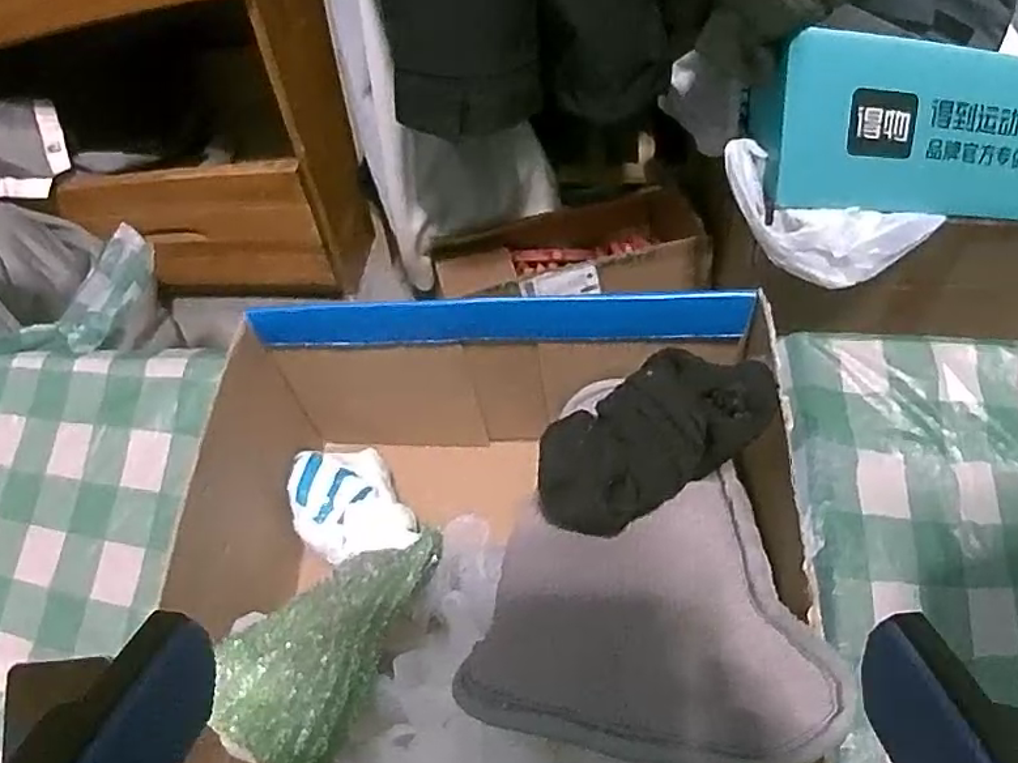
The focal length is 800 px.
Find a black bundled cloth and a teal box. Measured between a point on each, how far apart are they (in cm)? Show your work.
Black bundled cloth: pixel (651, 443), depth ≈ 24.7 cm
Teal box: pixel (958, 129), depth ≈ 51.2 cm
Gap across the image ≈ 34.7 cm
Depth gap = 51.2 - 24.7 = 26.5 cm
Total distance = √(gap across the image² + depth gap²) = √(34.7² + 26.5²) = 43.7 cm
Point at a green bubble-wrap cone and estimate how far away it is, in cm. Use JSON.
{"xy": [318, 659], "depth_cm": 25.9}
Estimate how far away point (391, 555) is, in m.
0.278
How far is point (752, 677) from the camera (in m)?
0.202
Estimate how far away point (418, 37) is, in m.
0.551
